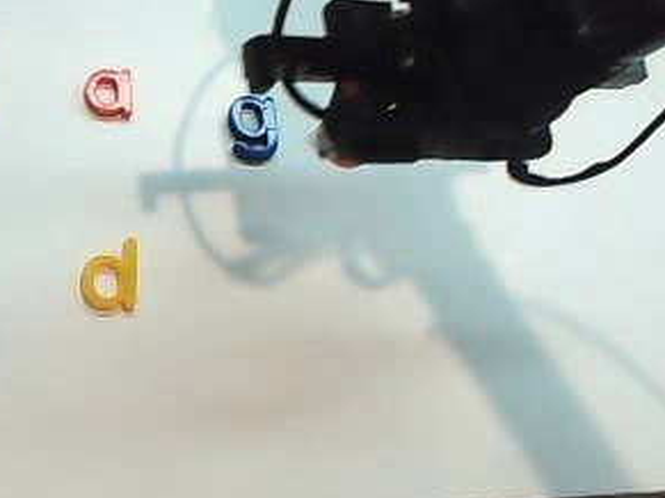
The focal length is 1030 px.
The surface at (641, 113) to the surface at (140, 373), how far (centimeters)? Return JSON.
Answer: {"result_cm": 32.9}
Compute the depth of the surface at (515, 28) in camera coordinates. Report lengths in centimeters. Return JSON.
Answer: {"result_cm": 30.8}
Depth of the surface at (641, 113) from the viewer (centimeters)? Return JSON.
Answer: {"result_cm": 59.5}
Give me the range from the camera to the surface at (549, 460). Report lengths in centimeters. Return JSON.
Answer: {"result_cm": 49.8}
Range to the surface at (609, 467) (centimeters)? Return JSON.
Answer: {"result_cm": 50.9}
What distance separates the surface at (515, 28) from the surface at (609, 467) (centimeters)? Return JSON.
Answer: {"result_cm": 27.8}
